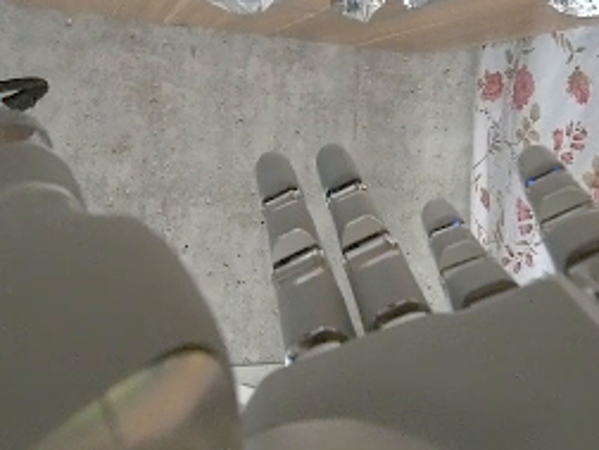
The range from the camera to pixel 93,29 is 81.1 cm.
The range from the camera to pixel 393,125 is 101.6 cm.
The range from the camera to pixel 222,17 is 77.4 cm.
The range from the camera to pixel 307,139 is 96.1 cm.
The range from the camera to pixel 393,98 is 100.8 cm.
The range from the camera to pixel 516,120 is 87.0 cm.
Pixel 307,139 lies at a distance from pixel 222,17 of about 26.6 cm.
